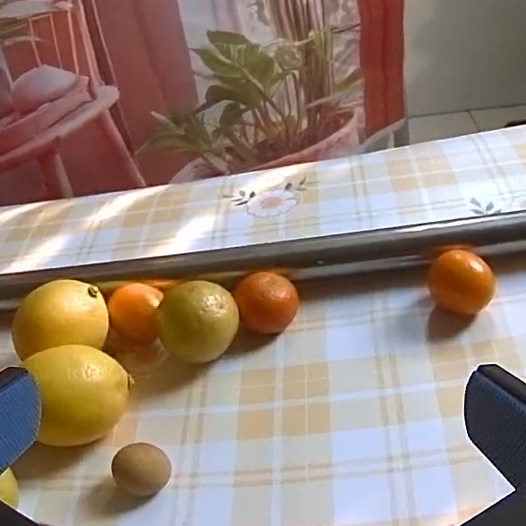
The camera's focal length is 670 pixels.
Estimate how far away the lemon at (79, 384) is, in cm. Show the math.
Actual span ≈ 5.1 cm
Edge pixels: (71, 344), (90, 441)
Span in pixels = √((90 − 71)² + (441 − 344)²) = 99 px
Distance from the camera = focal length × actual span ÷ span in pixels = 670 × 5.1 ÷ 99 = 34.5 cm
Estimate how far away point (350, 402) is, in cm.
33.8
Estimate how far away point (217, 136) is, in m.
0.967
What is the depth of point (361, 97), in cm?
106.5
